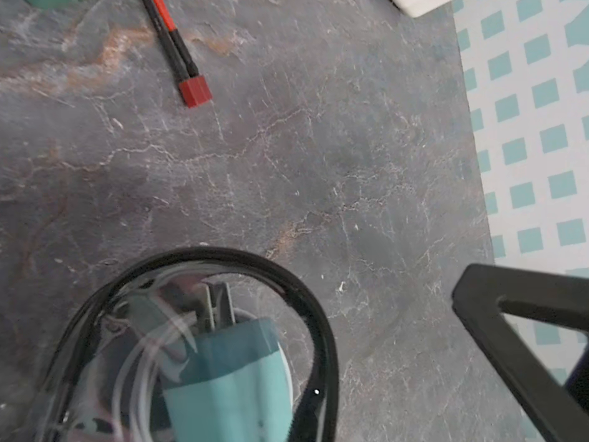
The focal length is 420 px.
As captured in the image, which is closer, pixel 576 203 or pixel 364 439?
pixel 364 439

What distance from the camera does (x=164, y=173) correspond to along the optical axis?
0.18 metres

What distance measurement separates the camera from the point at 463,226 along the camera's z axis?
47.6cm

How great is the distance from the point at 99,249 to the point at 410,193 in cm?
28.6

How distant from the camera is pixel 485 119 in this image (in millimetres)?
624

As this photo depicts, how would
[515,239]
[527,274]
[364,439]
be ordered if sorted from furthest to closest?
[515,239] > [364,439] > [527,274]

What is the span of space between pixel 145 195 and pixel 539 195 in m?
0.56

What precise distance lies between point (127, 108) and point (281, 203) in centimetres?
9.1

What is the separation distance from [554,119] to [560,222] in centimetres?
13.1

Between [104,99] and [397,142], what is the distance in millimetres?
267

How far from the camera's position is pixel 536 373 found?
13.1 centimetres

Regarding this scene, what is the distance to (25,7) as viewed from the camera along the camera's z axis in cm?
15.5

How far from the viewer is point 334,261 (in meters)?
0.26

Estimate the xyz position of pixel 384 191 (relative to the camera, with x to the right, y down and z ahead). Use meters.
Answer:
(0.073, -0.020, 0.337)

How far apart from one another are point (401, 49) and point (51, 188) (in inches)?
14.56

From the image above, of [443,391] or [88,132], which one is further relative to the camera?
[443,391]

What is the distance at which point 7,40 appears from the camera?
5.82 inches

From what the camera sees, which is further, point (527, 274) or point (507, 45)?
point (507, 45)

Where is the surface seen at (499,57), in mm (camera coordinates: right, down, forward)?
(300, -219, 620)

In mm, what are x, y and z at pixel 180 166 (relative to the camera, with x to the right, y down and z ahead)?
(-49, -21, 189)

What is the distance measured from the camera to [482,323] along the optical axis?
0.471ft

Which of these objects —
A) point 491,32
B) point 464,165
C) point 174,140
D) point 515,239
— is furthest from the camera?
point 491,32

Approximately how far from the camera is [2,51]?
0.15 meters
